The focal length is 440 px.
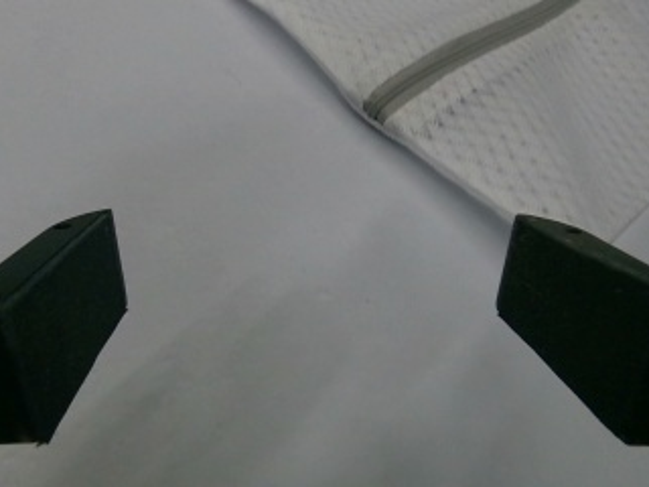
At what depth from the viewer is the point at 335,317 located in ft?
0.459

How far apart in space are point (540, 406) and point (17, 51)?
0.233 metres

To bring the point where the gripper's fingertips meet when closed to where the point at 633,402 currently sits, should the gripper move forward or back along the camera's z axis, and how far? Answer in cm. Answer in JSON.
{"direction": "back", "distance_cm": 3.7}

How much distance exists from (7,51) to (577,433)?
0.248 meters

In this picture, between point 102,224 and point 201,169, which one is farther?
point 201,169

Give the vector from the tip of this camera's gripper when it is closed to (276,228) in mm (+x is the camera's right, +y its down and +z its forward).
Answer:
(-16, -7, 39)

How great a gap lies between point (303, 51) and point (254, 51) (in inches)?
0.83

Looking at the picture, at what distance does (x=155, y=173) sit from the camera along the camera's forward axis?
154mm

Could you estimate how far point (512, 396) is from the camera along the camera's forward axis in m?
0.136

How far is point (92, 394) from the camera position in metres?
0.120

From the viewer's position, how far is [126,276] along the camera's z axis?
0.136 m

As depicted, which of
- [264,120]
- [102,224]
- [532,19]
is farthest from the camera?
[532,19]

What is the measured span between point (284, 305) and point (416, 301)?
43 millimetres

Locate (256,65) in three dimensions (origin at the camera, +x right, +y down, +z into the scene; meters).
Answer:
(-0.029, -0.075, 0.184)

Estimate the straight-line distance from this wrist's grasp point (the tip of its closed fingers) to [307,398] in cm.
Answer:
4.6

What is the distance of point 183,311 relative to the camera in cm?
13.4

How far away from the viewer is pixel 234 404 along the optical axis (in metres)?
0.125

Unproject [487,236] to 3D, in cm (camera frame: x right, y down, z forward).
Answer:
(5.7, -0.2, 16.0)

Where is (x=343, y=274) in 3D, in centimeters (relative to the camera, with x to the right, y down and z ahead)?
(0.6, 1.0, 14.6)

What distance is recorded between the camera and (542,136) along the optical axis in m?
0.179

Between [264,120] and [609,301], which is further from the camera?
[264,120]

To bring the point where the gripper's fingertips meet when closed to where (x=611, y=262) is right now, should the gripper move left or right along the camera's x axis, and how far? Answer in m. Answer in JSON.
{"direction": "right", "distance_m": 0.050}

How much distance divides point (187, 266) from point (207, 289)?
11 mm

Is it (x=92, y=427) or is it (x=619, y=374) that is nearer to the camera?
(x=619, y=374)

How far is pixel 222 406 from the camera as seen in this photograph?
4.88 inches

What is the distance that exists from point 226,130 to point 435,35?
10.1 cm

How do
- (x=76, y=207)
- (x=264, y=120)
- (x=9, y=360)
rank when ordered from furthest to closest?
1. (x=264, y=120)
2. (x=76, y=207)
3. (x=9, y=360)
